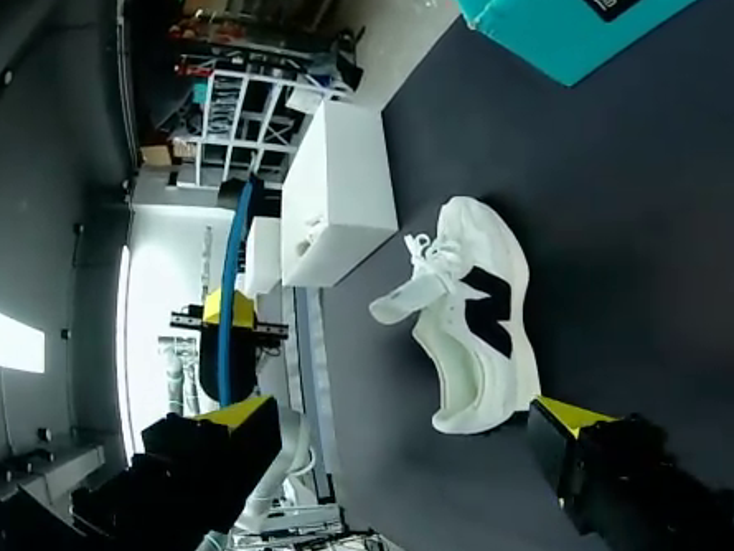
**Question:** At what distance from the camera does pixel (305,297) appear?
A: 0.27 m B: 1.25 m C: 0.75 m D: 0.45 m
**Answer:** B

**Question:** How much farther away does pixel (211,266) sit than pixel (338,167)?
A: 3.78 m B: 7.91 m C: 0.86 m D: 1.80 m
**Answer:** A

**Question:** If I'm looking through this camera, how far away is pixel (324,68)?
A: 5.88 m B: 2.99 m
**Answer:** B

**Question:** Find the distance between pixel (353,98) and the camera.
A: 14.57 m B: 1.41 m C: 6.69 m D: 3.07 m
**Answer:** D

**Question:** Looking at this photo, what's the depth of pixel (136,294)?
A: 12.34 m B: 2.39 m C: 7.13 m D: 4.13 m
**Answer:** D

